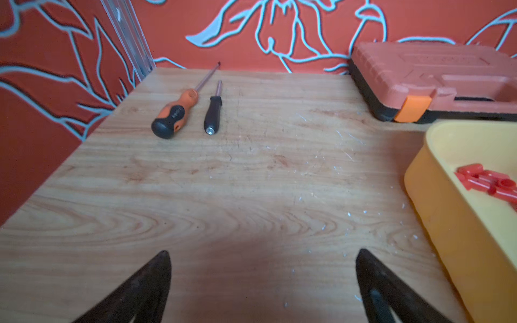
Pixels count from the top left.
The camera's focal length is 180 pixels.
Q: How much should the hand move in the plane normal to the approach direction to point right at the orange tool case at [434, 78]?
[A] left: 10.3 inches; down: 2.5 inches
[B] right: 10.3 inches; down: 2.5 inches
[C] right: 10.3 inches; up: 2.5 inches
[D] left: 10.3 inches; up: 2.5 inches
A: C
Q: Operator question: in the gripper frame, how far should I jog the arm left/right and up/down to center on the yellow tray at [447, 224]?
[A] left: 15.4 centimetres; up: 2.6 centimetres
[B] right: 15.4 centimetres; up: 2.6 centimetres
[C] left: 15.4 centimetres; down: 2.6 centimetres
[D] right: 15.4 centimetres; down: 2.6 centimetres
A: D
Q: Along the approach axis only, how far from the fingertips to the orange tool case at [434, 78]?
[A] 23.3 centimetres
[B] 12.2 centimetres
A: A
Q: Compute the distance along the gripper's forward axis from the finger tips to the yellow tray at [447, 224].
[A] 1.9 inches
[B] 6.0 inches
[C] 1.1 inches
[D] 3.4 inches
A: A
